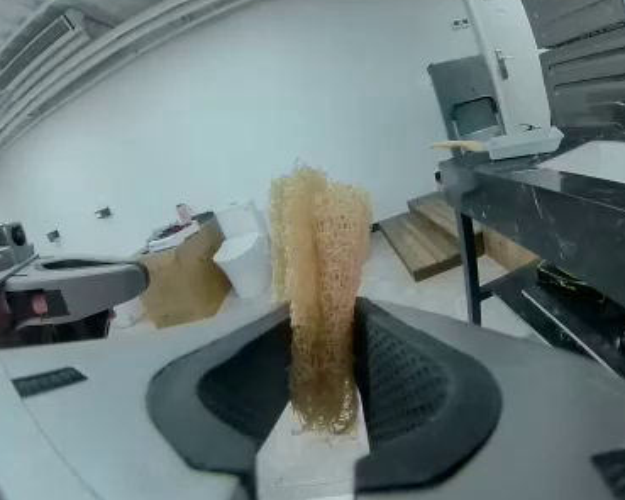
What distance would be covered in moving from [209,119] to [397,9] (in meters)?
2.163

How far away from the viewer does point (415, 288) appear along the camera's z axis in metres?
1.589

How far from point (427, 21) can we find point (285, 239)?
9.499 feet

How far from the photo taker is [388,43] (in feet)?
5.895

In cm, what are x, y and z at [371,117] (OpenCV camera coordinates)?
(55.3, -120.4, 210.0)

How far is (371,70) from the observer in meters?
1.915

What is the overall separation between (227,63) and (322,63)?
0.919 m

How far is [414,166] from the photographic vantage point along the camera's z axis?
7.470 feet

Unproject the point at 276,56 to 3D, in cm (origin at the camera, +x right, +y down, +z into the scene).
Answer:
(-36.0, -173.6, 188.8)

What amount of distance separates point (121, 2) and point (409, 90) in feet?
9.549

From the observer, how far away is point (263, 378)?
0.317ft

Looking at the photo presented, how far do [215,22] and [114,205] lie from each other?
2.270 m

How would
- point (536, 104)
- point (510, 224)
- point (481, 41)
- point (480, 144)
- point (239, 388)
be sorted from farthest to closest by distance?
point (536, 104)
point (481, 41)
point (480, 144)
point (510, 224)
point (239, 388)

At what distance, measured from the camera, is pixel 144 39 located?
173.9cm

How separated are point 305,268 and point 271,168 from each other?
2.375 metres

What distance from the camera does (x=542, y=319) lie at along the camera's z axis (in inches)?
25.34

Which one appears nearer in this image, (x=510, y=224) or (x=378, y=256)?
(x=510, y=224)

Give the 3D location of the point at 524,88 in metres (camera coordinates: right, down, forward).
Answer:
(2.345, -1.602, 1.880)

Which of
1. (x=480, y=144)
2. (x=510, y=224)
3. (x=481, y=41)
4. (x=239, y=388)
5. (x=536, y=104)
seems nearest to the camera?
(x=239, y=388)

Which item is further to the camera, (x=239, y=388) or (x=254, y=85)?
(x=254, y=85)

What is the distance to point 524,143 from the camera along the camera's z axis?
483mm

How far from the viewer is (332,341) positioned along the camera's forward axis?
110 millimetres

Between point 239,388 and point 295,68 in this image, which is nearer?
point 239,388
